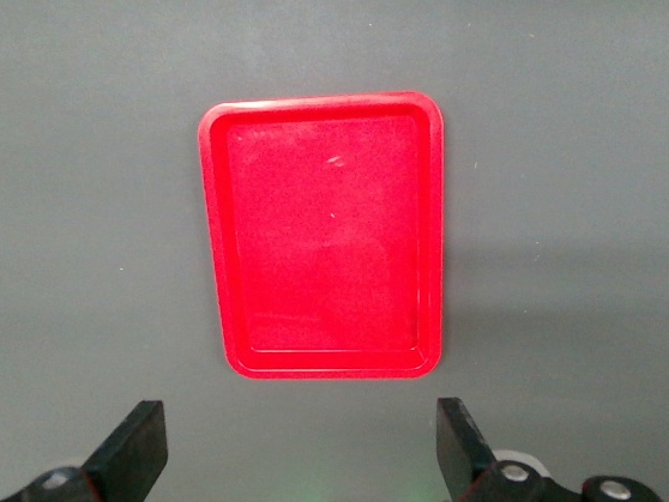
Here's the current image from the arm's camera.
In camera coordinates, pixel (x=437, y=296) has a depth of 540 mm.
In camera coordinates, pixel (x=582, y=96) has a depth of 491 mm.
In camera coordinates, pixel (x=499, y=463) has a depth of 112 mm.
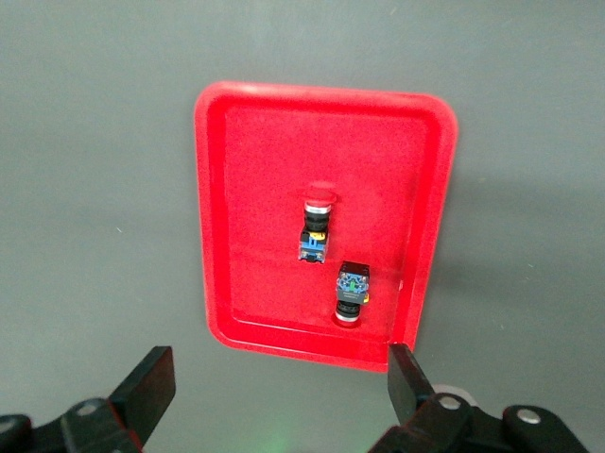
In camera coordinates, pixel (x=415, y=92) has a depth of 362 mm.
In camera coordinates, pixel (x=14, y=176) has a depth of 484 mm.
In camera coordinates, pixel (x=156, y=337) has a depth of 543 mm.
